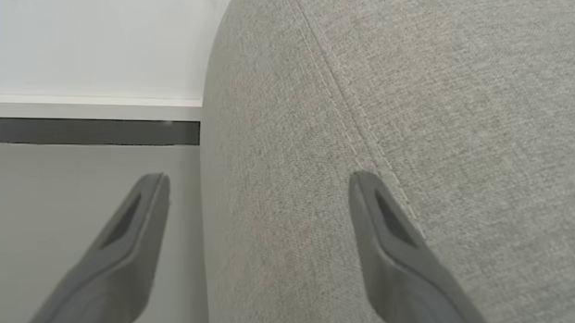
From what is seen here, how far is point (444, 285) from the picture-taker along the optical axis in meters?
0.08

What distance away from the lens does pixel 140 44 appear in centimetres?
49.5

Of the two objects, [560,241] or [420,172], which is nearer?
[560,241]

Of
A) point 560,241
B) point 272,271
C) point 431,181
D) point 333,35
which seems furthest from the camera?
point 333,35

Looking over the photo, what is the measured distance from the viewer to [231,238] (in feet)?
0.67

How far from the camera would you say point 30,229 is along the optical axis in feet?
1.52

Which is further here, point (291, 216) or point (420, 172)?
point (291, 216)

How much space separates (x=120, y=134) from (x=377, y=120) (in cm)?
46.8

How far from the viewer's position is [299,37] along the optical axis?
208 millimetres

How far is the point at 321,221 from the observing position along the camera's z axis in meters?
0.15

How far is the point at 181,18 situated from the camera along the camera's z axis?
48.3cm

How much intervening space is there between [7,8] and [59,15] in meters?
0.05

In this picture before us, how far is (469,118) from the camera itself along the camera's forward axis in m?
0.14

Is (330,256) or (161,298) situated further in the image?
(161,298)

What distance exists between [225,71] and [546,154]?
19.2 centimetres

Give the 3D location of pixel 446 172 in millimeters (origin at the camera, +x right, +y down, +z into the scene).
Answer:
(46, 3, 132)

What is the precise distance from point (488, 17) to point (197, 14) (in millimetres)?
364

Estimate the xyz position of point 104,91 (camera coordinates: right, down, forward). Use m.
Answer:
(-0.213, -0.082, 0.524)

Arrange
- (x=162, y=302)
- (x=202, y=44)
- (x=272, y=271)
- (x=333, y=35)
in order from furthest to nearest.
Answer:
(x=202, y=44), (x=162, y=302), (x=333, y=35), (x=272, y=271)

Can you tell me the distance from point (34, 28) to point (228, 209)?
1.231 ft

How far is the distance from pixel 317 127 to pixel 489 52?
6.6 cm

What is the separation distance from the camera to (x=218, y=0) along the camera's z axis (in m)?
0.48

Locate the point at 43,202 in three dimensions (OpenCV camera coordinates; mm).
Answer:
(-269, 45, 491)
